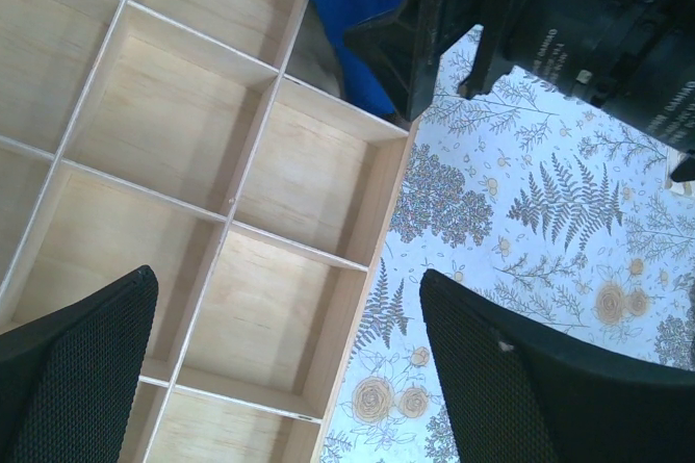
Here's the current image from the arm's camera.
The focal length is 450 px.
After spinning the image half a turn, is the black round motor housing at (633, 54) on the right-hand side? -> no
If you counted objects on each side of the photo's vertical midline, which side's count, left or right, would leave out the black round motor housing at (633, 54)? -> left
